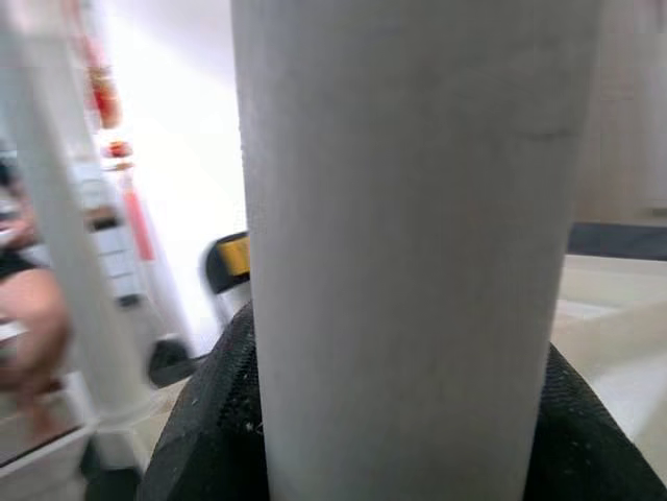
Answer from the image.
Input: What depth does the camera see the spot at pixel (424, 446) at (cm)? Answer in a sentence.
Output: From where the picture was taken, the spot at pixel (424, 446) is about 5.6 cm away.
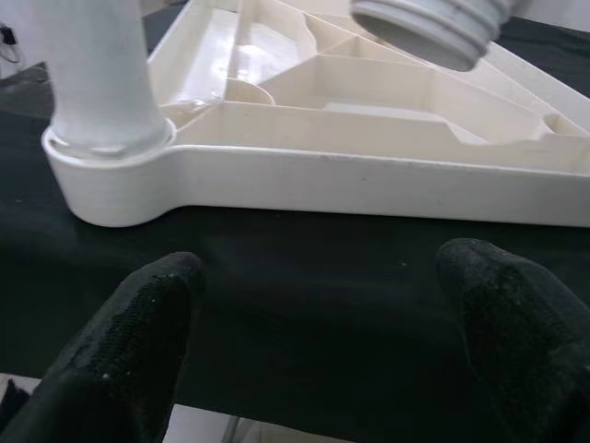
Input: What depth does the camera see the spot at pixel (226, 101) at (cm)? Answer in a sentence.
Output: From where the picture was taken, the spot at pixel (226, 101) is about 20.9 cm away.
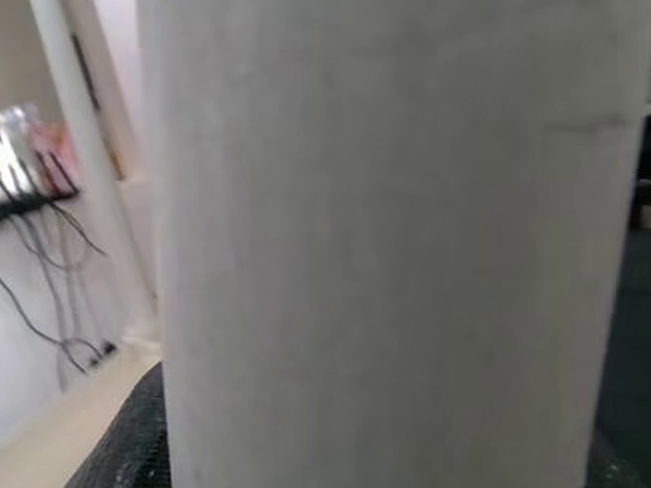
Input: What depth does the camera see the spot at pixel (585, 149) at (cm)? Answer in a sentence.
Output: From where the picture was taken, the spot at pixel (585, 149) is about 5.5 cm away.
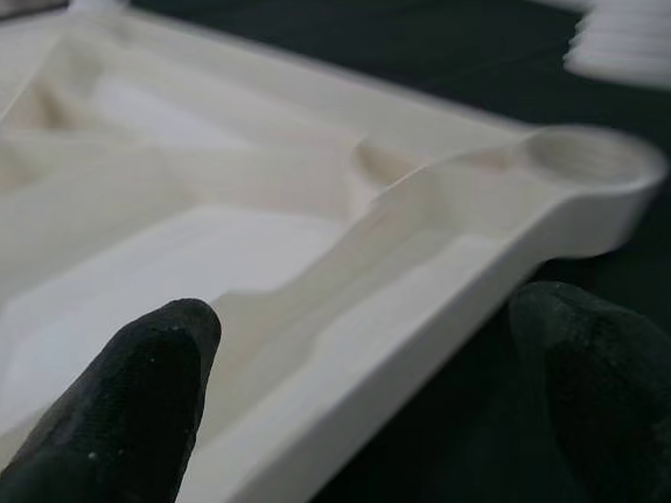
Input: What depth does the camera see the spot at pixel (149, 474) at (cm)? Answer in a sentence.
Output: From where the picture was taken, the spot at pixel (149, 474) is about 6.7 cm away.
